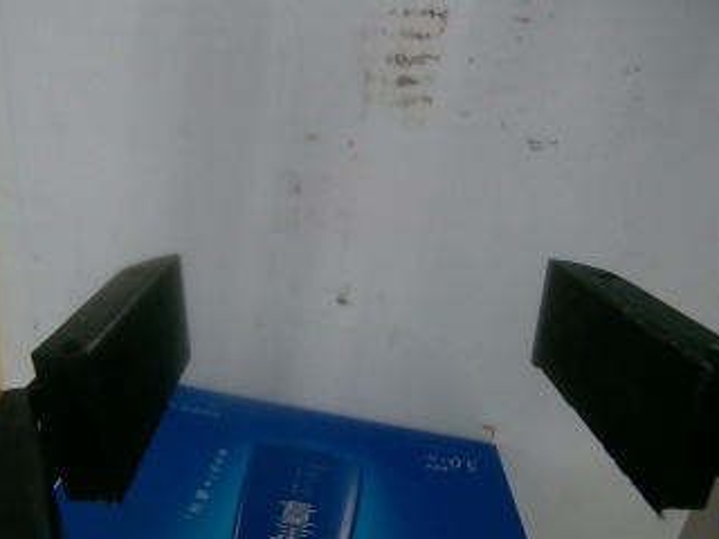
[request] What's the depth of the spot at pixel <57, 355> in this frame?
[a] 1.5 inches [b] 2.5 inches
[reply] b
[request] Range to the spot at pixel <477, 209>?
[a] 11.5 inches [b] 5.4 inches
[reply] a
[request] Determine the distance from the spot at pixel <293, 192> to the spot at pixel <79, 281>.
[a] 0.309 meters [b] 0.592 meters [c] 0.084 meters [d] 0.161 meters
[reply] d
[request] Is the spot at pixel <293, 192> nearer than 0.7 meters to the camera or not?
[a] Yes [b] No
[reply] a
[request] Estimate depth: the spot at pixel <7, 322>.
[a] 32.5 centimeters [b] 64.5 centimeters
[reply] a
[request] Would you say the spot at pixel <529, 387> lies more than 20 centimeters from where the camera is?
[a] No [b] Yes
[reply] b
